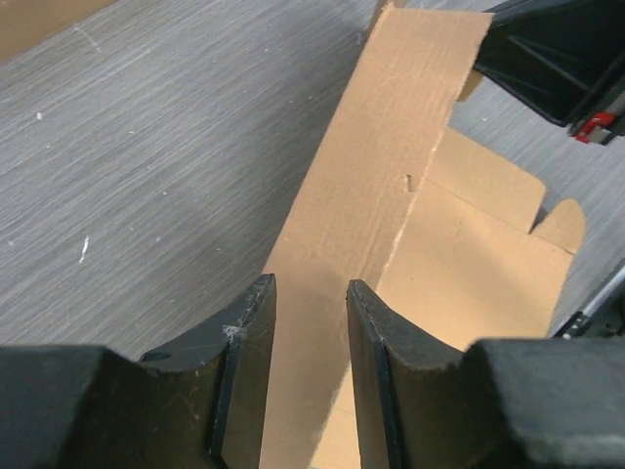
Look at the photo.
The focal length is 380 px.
* **closer: the spot at x=131, y=219 or the spot at x=436, y=102:** spot at x=436, y=102
* **the spot at x=167, y=128–the spot at x=308, y=98 distance (cm):** 14.1
* **closest to lens, the spot at x=363, y=193 or the spot at x=308, y=98:** spot at x=363, y=193
* **the spot at x=529, y=155 depth from viewpoint (cm):** 44.4
* **camera depth of the spot at x=167, y=128 (cm):** 35.4
